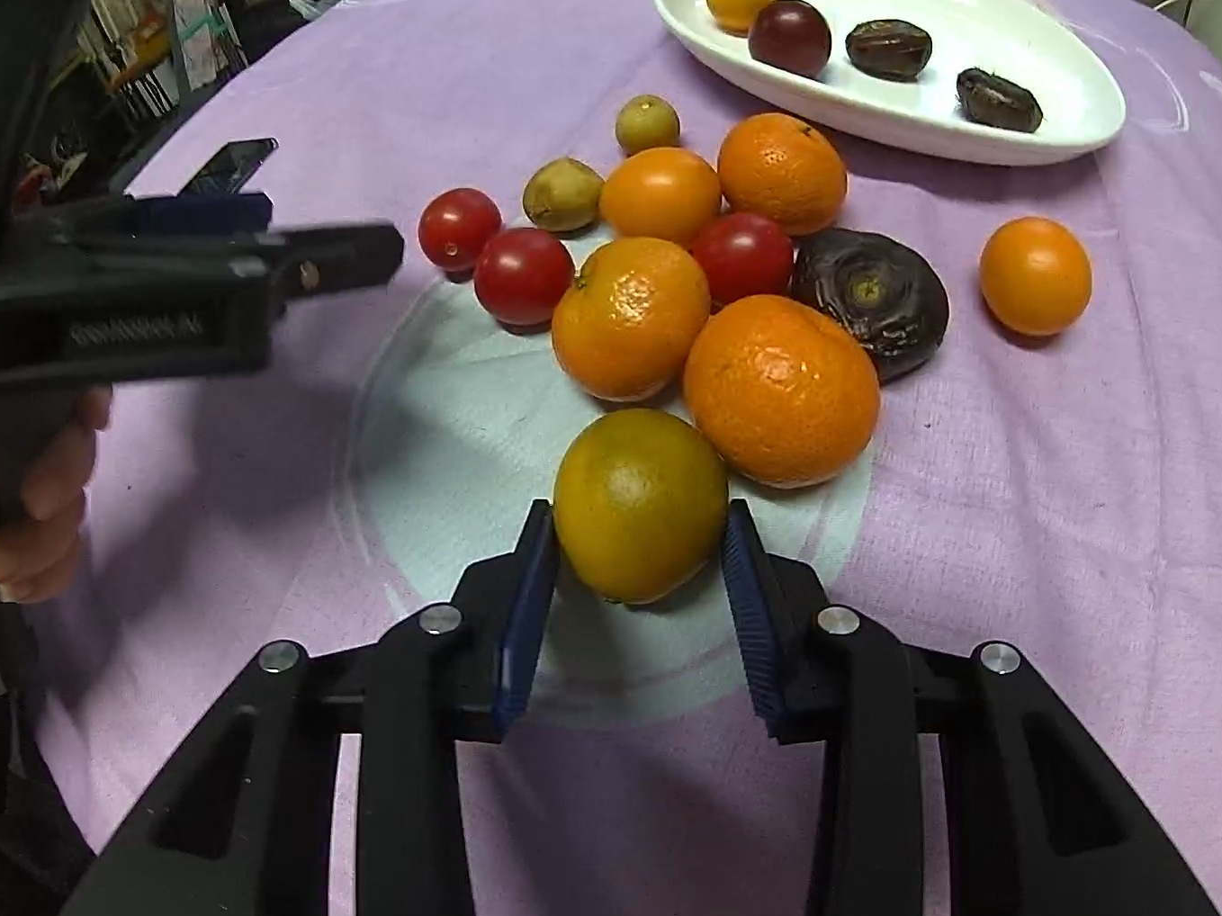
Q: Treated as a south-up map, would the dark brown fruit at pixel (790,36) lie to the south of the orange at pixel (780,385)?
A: yes
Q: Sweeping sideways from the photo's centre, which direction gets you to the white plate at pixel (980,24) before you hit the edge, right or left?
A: right
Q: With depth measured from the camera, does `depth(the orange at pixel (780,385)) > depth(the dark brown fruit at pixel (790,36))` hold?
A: no
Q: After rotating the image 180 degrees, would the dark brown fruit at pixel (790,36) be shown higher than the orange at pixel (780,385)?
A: no
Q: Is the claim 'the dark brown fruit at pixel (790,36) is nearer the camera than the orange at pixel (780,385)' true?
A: no
